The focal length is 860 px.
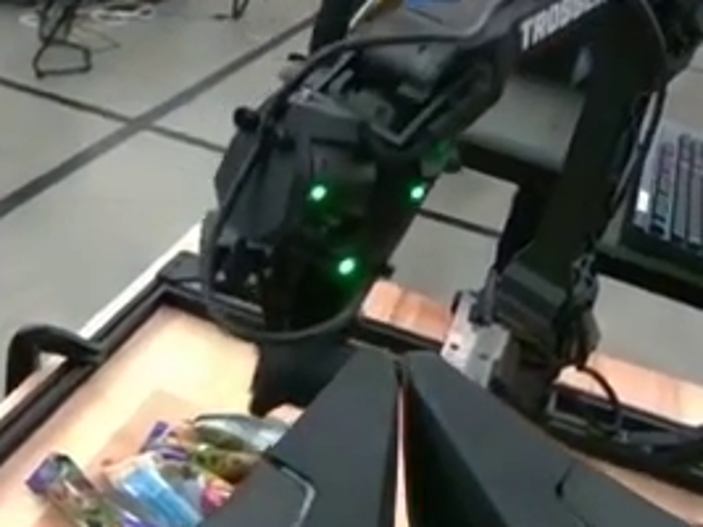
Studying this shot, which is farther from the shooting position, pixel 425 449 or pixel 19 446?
pixel 19 446

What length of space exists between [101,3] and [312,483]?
4.38 m

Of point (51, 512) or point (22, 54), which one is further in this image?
point (22, 54)

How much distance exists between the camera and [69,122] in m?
3.06

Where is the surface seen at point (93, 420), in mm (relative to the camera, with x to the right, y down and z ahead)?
(-214, 129, 700)

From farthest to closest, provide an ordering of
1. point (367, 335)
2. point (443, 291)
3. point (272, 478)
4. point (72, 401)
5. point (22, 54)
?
point (22, 54) → point (443, 291) → point (367, 335) → point (72, 401) → point (272, 478)

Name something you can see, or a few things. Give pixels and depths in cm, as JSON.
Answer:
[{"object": "keyboard", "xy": [688, 206], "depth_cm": 111.3}]

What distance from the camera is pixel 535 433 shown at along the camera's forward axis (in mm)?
82

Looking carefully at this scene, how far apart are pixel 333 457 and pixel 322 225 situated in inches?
15.62

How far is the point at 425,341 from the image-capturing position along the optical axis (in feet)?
2.88

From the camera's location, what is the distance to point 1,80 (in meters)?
3.26

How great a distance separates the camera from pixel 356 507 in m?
0.07

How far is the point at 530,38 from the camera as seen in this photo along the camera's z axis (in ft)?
1.68

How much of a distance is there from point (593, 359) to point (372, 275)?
476 mm

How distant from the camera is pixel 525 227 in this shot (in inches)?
42.92

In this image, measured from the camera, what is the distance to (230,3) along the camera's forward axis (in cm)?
470.3

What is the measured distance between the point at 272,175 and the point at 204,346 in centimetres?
38.6

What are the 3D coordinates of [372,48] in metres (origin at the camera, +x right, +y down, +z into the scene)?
(0.012, -0.123, 0.487)
